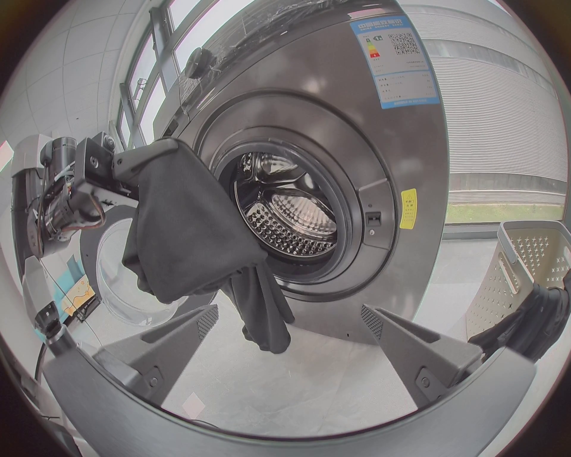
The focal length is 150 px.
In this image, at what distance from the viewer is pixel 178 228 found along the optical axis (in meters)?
0.116

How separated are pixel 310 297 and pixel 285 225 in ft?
0.914

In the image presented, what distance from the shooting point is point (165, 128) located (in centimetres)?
27.4

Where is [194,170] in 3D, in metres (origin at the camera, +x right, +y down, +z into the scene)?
(-0.083, -0.053, 0.124)

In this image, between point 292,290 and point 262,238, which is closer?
point 292,290

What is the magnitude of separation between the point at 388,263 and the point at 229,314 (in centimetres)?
76.2

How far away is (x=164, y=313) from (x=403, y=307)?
644 millimetres

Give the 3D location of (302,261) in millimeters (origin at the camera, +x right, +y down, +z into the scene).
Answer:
(44, 89, 410)

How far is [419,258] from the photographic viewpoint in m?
0.185

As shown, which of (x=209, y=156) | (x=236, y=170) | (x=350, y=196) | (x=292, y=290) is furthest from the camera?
(x=292, y=290)

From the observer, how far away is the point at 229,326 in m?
0.633

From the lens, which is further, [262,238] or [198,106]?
[262,238]

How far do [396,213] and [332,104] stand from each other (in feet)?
0.508

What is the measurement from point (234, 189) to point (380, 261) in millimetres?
381

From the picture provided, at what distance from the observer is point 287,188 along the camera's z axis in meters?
0.585

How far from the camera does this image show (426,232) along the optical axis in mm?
162

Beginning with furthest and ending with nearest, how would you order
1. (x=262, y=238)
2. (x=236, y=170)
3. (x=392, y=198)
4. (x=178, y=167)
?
(x=262, y=238) > (x=236, y=170) > (x=392, y=198) > (x=178, y=167)

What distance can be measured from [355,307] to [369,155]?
0.314 metres

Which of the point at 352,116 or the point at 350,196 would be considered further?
the point at 350,196

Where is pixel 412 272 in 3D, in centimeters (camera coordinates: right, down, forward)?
(20.5, 7.1, 20.1)

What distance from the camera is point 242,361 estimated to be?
46.7 centimetres

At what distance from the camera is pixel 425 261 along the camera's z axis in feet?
0.597

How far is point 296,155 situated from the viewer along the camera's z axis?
201 mm
